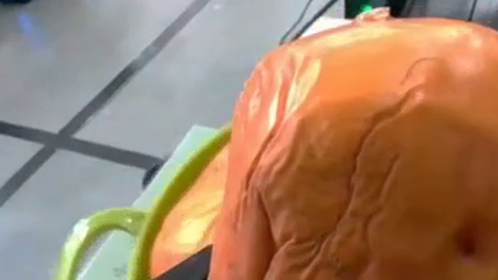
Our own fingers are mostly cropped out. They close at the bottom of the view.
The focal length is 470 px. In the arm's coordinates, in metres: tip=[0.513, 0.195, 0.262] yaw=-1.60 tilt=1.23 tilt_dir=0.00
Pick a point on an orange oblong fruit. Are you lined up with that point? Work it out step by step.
Orange oblong fruit: pixel (392, 205)
Where the gripper would land if it went straight down: (337, 276)
Gap right in the image: about 0.008 m
Gap up in the image: about -0.023 m, ignoring height (the point only appears above the landing spot because of the viewpoint)
Image right, in the arm's axes = (cos(yaw), sin(yaw)) = (cos(-1.60), sin(-1.60)) = (-0.029, -1.000)
Image up, in the arm's axes = (-sin(yaw), cos(yaw)) = (1.000, -0.029)
Move = gap right * image right + gap up * image up = 0.008 * (-0.029, -1.000) + (-0.023) * (1.000, -0.029) = (-0.023, -0.007) m
Goal = tip + move = (0.513, 0.195) + (-0.023, -0.007) = (0.490, 0.188) m
Length of the move = sqrt((-0.023)^2 + (-0.007)^2) = 0.024 m
Lined up (within 0.02 m)? 0.024 >= 0.02, so no
